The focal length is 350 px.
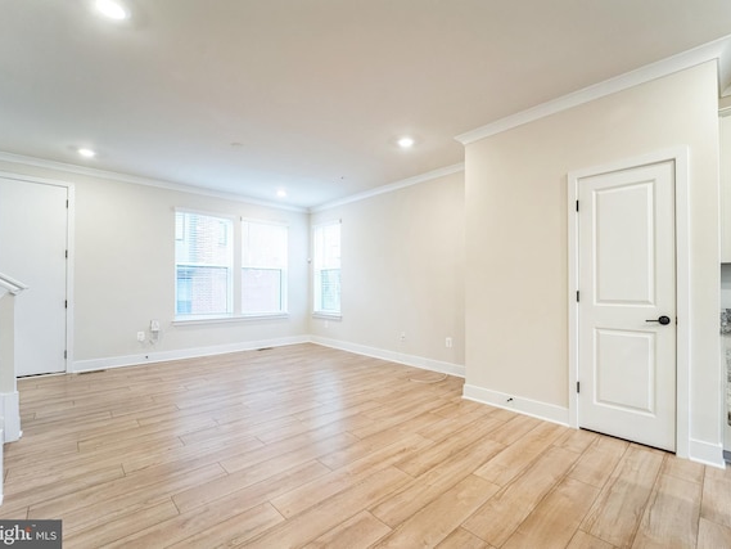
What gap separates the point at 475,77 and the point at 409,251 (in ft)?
8.94

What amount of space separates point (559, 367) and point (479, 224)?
57.3 inches

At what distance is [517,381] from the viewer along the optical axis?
3.03 meters

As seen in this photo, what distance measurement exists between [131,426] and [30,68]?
2.72m

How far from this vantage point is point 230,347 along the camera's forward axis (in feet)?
19.4

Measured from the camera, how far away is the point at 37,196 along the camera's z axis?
452 cm

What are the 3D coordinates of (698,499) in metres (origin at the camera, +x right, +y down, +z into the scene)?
(1.78, 1.20, 1.76)

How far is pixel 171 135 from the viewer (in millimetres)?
3646

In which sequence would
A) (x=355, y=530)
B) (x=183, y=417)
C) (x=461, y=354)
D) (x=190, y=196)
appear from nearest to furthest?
(x=355, y=530) → (x=183, y=417) → (x=461, y=354) → (x=190, y=196)

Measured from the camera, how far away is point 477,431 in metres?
2.68

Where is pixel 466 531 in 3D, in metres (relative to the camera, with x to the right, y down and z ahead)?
(0.48, 1.20, 1.61)

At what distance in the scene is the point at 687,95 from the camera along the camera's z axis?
218cm

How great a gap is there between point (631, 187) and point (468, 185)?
54.9 inches

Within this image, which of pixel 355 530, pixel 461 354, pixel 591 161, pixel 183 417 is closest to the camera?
pixel 355 530

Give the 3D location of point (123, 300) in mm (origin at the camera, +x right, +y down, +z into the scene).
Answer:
(-3333, 357, 5033)

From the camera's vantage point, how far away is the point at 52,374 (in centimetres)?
454

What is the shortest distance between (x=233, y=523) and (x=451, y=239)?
3628 mm

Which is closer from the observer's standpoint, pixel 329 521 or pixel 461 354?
pixel 329 521

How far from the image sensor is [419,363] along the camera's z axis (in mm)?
4793

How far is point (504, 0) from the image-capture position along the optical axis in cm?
181

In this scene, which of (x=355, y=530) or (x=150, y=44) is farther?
(x=150, y=44)

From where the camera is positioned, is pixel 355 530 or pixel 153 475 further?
pixel 153 475

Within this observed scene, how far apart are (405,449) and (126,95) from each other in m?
3.45
